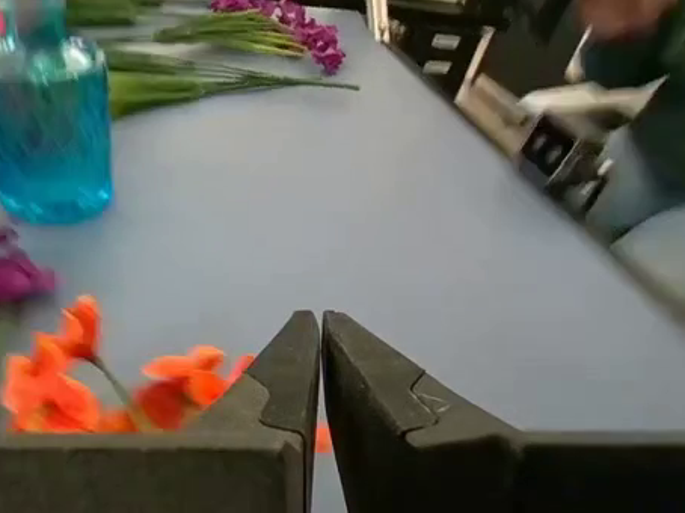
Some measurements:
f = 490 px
**Relative to the gripper, how far over to the left or right is the blue vase?**
11.9cm left

**Determine if the end effector, advanced 7cm along its pointing direction, would still be short of the blue vase. Answer yes or no.**
yes

**Find the gripper-frame vertical offset from the pointing axis to the blue vase.**
5.7cm up

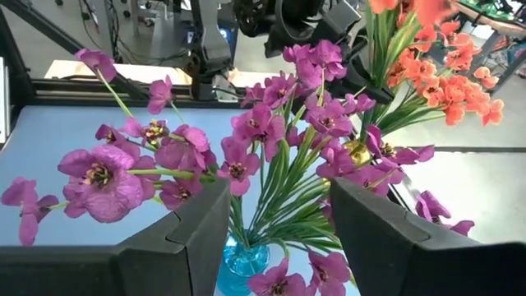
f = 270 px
**Relative to the gripper, how far over to the left or right is the blue vase?**
3.0cm left

**Determine if the end effector, advanced 7.2cm along its pointing direction, would still be short of the blue vase. Answer yes or no.**
yes

**Find the gripper-frame vertical offset from the pointing axis to the magenta blossom near <37, 210>.**
2.5cm down

